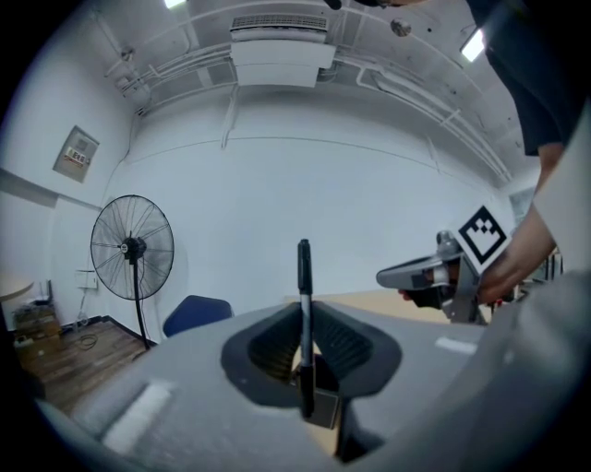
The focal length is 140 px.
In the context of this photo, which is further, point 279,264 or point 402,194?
point 402,194

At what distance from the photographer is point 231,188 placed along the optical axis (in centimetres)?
108.5

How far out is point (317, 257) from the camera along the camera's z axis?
105.8cm

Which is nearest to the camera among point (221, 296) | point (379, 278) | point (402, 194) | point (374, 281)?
point (379, 278)

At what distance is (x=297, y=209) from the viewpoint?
1102 millimetres

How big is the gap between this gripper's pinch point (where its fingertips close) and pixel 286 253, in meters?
0.95

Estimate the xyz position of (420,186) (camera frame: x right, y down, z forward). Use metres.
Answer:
(1.371, -0.541, 1.276)

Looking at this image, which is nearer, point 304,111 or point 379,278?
point 379,278

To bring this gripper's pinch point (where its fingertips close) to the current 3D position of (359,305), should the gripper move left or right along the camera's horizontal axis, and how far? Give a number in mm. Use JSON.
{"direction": "right", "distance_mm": 345}

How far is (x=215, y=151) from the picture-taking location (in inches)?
44.39

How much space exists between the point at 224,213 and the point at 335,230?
910 mm

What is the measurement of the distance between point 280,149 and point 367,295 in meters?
1.45

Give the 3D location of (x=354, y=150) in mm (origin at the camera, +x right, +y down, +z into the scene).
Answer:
(534, -844, 1249)

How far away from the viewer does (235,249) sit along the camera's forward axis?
1.01m

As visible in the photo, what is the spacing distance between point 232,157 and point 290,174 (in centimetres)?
58.9

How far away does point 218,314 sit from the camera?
58.9 centimetres

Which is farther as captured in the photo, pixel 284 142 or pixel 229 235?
pixel 284 142

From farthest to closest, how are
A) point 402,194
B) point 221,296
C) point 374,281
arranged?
point 402,194 → point 374,281 → point 221,296

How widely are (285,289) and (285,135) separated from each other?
140.9 cm

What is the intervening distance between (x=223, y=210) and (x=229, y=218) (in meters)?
0.10

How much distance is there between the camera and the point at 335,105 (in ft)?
4.48

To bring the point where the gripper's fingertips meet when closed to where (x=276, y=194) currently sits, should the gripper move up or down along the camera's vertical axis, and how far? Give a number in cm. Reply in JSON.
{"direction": "up", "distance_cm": 36.9}

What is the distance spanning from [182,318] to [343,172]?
157.8 centimetres

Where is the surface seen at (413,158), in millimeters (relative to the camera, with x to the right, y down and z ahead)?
(1393, -944, 1339)

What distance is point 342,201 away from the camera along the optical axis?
1.15 meters

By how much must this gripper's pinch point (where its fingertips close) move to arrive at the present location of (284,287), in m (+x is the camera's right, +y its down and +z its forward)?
(-0.132, 0.351, 0.894)

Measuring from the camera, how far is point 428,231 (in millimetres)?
1199
